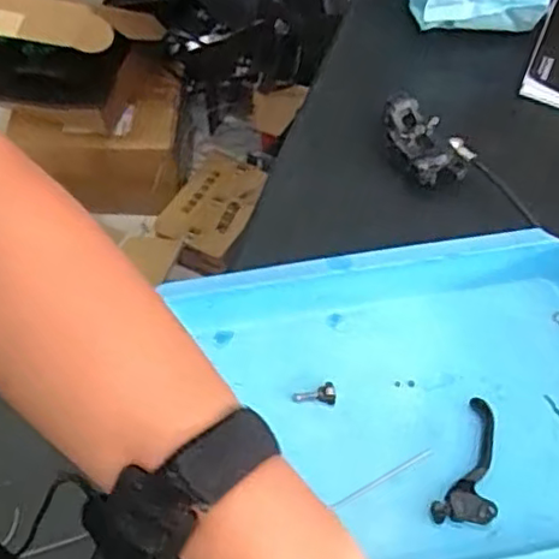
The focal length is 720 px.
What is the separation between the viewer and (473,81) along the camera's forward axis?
66.5 cm

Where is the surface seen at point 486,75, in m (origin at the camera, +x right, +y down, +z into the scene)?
(0.185, -0.181, 0.659)

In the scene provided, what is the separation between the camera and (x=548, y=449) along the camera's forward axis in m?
0.454

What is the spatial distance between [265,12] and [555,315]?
1051 mm

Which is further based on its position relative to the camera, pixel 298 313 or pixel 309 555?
pixel 298 313

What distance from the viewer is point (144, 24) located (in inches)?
58.50

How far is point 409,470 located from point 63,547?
939mm

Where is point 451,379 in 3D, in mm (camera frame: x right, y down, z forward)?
(117, 68, 480)

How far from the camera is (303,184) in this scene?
0.743 metres

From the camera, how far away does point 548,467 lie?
0.446 m

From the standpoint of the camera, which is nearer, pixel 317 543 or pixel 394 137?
pixel 317 543

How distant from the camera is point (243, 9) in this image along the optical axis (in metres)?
1.448

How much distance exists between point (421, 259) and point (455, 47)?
0.918ft

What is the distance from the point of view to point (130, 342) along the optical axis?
0.276 metres

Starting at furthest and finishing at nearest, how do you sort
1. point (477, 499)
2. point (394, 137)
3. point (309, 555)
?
1. point (394, 137)
2. point (477, 499)
3. point (309, 555)

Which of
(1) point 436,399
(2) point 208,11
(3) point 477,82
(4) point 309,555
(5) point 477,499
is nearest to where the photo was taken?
(4) point 309,555

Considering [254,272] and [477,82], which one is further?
[477,82]

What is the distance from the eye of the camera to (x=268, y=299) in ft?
1.595

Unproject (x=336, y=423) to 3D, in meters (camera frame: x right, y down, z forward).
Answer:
(0.037, 0.095, 0.465)

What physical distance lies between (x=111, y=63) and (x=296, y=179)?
107.3cm

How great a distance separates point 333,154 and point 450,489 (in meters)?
0.390

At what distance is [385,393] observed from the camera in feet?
1.564

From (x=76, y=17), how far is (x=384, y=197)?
0.822 m
